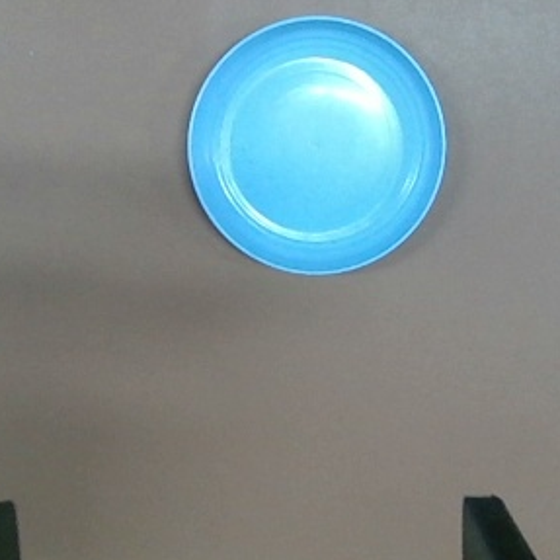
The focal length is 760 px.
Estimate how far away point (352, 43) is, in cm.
57.4
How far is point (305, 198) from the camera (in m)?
0.604
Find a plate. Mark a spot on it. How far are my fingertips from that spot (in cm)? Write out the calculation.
Where the fingertips would meet: pixel (241, 512), depth: about 16.4 cm
Plate: pixel (315, 135), depth: about 59.5 cm
Forward = object depth - fingertip depth = 59.5 - 16.4 = 43.1 cm
Right of the fingertips: about 2.9 cm
Down from the fingertips: about -14.0 cm
Straight-line distance = sqrt(forward^2 + right^2 + down^2) = sqrt(43.1^2 + 2.9^2 + (-14.0)^2) = 45.4 cm
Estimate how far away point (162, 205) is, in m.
0.616
